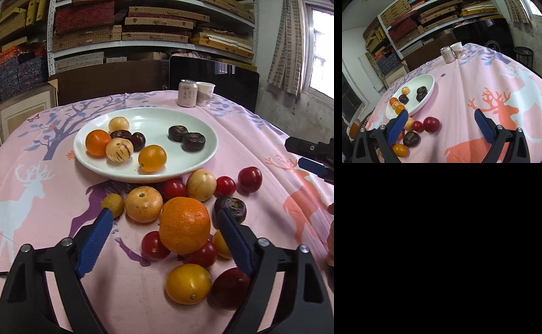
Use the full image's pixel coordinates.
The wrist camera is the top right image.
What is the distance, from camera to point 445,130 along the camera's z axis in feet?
0.510

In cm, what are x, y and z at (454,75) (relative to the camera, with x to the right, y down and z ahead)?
(5.2, -2.7, 33.4)

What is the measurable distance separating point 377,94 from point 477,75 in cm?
163.3

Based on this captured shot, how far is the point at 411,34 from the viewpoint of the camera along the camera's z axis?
1043mm

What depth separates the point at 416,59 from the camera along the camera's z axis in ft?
4.024

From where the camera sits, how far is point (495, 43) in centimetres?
95.0

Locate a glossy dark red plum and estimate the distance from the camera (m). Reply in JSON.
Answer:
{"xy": [431, 124], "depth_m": 0.155}

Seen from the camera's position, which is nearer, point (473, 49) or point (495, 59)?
point (495, 59)

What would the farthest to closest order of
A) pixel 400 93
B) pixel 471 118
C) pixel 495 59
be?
1. pixel 400 93
2. pixel 495 59
3. pixel 471 118

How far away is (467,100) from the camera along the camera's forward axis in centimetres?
19.4

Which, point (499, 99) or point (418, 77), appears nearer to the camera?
point (499, 99)

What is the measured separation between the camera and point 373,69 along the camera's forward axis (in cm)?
119.9

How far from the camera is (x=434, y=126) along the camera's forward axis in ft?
0.506

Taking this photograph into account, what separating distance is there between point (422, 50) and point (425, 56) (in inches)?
4.20

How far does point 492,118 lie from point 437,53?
117.9 centimetres

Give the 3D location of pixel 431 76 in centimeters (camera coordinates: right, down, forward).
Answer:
(-4.4, -2.1, 33.8)

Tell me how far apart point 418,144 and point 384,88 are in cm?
167.4

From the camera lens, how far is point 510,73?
17.7 centimetres
